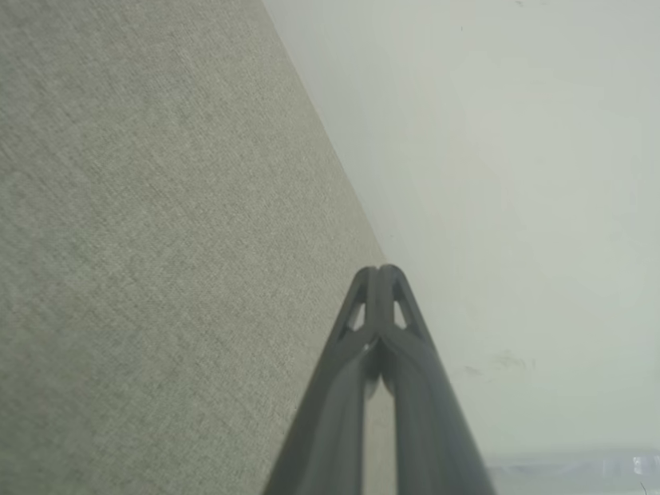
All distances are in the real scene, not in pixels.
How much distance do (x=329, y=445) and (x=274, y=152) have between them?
246 mm

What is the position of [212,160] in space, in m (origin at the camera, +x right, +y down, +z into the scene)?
(-0.063, -0.049, 0.228)

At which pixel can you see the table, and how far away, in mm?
(87, 255), 162 mm

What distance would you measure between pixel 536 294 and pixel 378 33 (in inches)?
21.68

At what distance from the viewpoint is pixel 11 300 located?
0.457ft

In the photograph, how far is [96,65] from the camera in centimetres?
18.0

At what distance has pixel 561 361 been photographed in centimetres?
79.9

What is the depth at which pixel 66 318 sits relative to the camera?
5.96 inches

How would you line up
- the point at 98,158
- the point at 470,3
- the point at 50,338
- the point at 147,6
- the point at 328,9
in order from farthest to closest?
the point at 328,9 > the point at 470,3 > the point at 147,6 > the point at 98,158 > the point at 50,338

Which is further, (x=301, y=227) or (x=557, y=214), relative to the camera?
(x=557, y=214)

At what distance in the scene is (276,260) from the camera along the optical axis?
0.842ft

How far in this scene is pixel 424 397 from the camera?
2.66 inches

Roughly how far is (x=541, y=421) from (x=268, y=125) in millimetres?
1037

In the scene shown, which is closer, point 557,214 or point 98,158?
point 98,158

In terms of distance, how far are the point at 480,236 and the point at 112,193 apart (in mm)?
617

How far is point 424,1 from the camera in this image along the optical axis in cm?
49.4

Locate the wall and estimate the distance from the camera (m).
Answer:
[606, 174], 0.549 m

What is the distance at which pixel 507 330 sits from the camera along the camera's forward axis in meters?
0.788

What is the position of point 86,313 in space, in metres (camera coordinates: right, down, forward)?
(-0.088, 0.024, 0.157)
